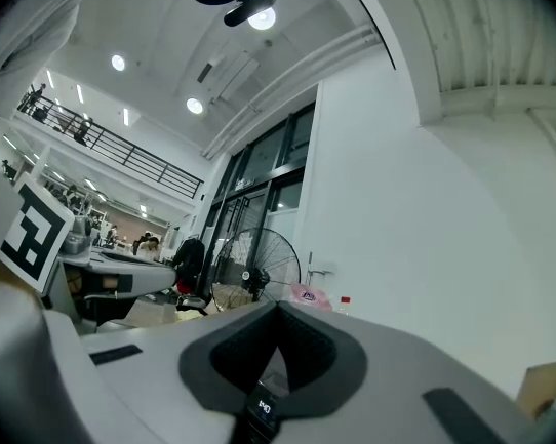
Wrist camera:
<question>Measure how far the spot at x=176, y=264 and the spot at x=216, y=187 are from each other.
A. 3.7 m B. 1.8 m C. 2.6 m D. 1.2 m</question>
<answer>C</answer>
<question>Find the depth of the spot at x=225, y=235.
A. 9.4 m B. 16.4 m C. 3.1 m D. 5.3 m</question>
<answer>C</answer>
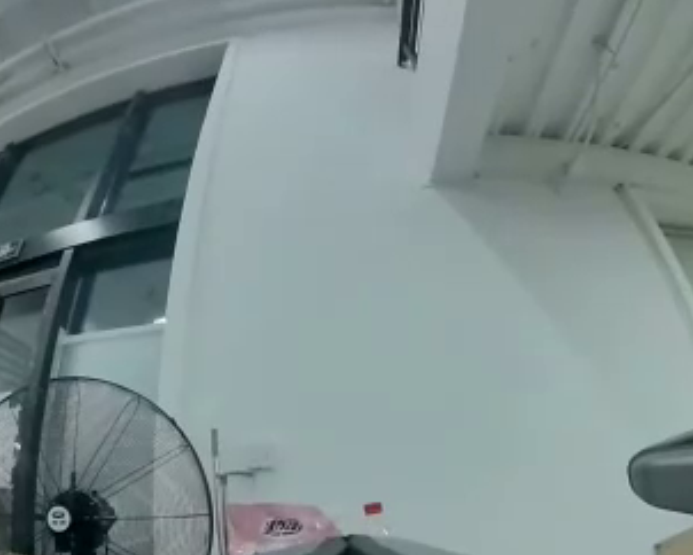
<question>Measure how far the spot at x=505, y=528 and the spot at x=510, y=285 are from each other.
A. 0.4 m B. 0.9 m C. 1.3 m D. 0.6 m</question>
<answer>B</answer>
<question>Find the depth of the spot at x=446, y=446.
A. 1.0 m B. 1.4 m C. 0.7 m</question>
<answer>A</answer>
